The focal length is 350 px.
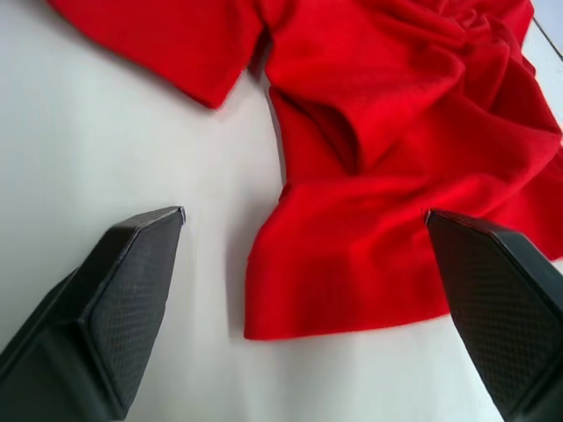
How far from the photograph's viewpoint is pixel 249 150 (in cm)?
12.5

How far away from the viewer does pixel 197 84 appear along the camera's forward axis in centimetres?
11.8

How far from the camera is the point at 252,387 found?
0.10m

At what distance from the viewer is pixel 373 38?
182mm

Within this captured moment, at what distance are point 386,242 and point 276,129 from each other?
59mm

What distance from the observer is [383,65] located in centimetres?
17.3

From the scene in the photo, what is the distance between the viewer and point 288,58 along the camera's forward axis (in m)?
0.14

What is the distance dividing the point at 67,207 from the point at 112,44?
0.06 m

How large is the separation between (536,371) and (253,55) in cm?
13.8

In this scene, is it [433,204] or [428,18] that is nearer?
[433,204]

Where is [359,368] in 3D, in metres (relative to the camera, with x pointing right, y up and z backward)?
(0.024, -0.050, -0.107)

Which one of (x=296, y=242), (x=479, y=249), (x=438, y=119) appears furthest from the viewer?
(x=438, y=119)

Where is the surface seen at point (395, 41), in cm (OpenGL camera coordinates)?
(6.3, 9.2, -18.8)

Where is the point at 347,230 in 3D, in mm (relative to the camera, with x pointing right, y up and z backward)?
(22, -7, -115)

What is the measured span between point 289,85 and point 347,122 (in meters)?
0.03

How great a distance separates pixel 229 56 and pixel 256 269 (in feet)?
0.26

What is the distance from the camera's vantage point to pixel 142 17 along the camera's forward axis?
116mm

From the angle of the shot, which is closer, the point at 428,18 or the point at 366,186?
the point at 366,186

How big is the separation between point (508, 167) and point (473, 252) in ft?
0.28

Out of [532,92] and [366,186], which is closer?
[366,186]

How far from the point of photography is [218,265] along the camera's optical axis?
103 millimetres

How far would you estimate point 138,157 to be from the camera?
106mm

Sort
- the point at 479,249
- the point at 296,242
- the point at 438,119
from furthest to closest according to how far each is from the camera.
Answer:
the point at 438,119, the point at 296,242, the point at 479,249
